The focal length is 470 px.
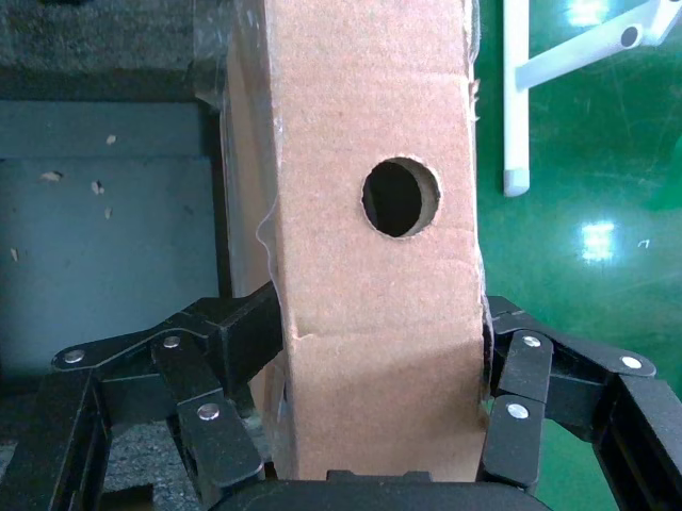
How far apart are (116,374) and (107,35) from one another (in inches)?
9.88

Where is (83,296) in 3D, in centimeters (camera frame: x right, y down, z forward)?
(-20.1, 3.2, 35.5)

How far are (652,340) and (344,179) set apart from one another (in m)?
1.655

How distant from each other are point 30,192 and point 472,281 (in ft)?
1.136

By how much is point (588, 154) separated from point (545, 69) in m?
0.347

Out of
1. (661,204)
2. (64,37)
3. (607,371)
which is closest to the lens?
(607,371)

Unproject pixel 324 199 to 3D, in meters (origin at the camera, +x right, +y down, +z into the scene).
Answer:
(-0.004, -0.013, 0.110)

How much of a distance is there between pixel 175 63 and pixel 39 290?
20.3 cm

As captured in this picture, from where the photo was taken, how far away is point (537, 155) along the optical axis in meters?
1.218

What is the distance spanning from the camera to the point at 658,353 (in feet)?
4.752

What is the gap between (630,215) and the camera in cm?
134.0

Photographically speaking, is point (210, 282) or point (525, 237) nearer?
point (210, 282)

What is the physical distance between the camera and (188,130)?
35.4 cm

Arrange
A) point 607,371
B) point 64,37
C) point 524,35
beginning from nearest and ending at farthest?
point 607,371 < point 64,37 < point 524,35

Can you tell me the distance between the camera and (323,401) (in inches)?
4.50

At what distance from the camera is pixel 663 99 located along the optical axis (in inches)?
51.97

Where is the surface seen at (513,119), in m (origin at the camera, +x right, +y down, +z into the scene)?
(0.427, -0.338, 1.169)

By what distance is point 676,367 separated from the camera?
1.480 metres

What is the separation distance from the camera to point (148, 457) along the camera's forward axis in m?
0.292

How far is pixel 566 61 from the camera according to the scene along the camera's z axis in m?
0.937

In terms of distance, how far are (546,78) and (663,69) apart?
0.511 meters

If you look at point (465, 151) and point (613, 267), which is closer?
point (465, 151)

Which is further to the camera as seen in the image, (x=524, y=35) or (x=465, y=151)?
(x=524, y=35)
